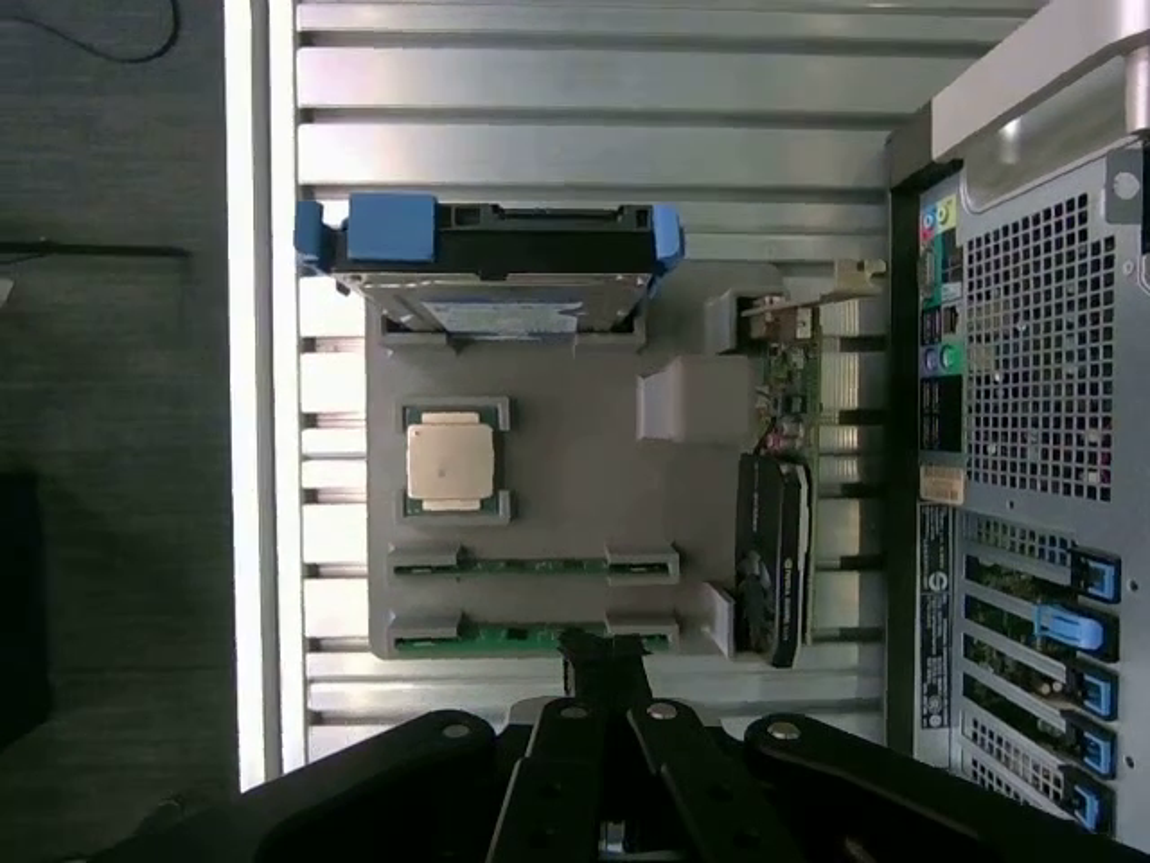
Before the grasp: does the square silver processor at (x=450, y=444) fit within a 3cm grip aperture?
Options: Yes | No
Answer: No
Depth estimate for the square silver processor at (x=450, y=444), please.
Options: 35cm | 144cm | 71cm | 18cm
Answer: 35cm
